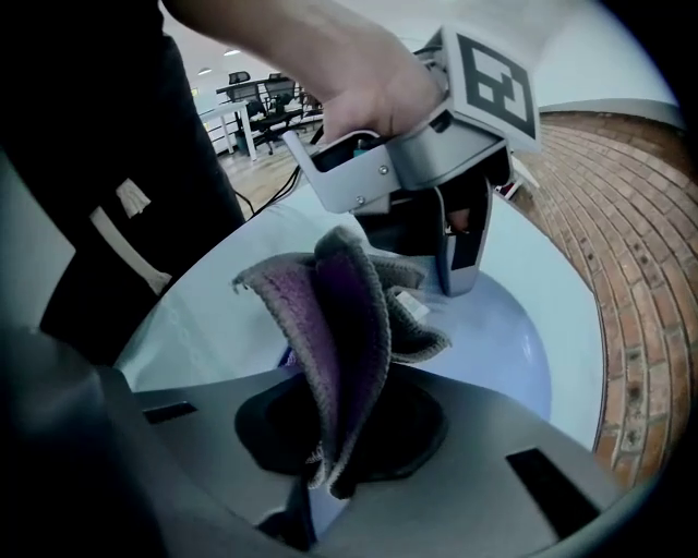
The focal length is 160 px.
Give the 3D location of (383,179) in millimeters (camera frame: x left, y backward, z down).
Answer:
(-19, -78, -52)

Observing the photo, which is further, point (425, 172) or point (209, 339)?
point (209, 339)

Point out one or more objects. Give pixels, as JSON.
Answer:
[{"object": "purple-grey knitted cloth", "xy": [340, 315]}]

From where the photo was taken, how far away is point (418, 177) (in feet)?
0.210

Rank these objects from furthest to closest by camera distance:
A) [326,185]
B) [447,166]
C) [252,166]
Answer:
1. [252,166]
2. [326,185]
3. [447,166]

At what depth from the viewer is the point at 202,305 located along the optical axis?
125mm

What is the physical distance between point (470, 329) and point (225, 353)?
22.1 centimetres

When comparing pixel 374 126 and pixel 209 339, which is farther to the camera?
pixel 209 339

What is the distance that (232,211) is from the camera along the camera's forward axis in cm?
21.8

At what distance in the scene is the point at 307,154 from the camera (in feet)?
0.246

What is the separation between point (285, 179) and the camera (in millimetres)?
1450

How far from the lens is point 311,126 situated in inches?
85.69

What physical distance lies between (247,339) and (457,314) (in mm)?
190

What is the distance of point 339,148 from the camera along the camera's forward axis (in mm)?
79

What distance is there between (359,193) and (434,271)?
0.356 feet

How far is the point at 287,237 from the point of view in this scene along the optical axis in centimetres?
16.8

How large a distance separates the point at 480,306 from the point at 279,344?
19.6cm

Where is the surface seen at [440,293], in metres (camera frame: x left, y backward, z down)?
(-0.089, -0.146, 0.016)
